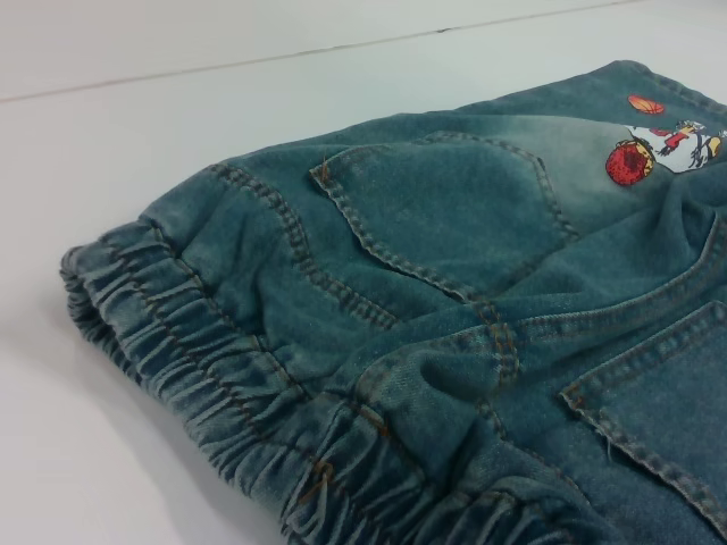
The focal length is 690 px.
Seen from the camera, which is farther off, the spot at (157,357) or the spot at (110,56)?

the spot at (110,56)

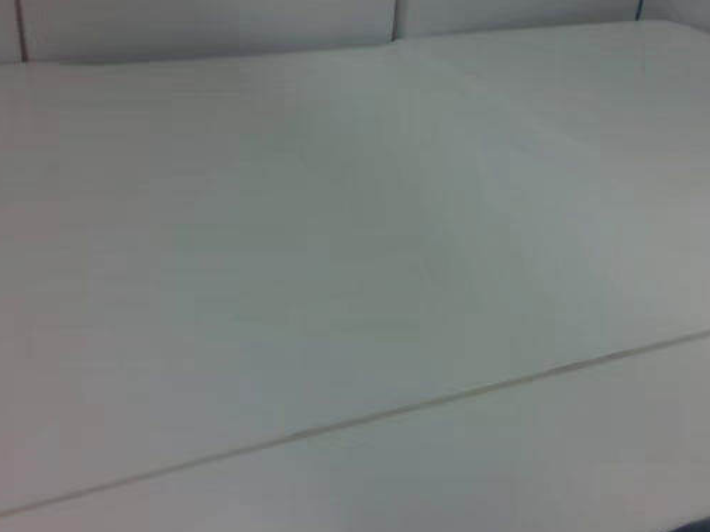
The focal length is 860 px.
Seen from the camera, which is farther off, the spot at (527,2) or the spot at (572,145)?

the spot at (527,2)

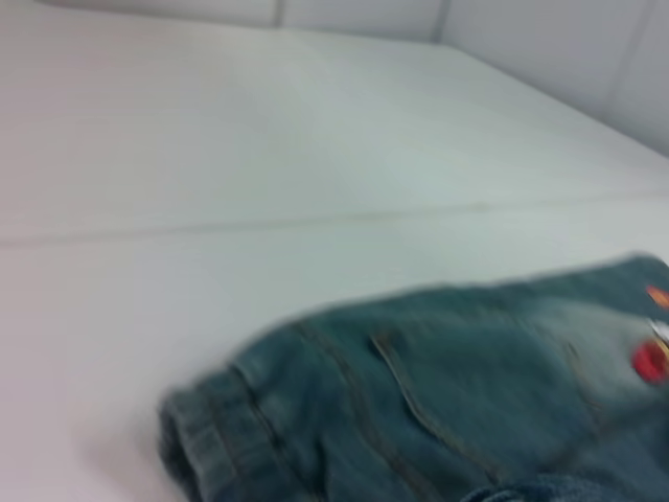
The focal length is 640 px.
Seen from the camera, which is farther off, the spot at (395,70) or the spot at (156,172)?

the spot at (395,70)

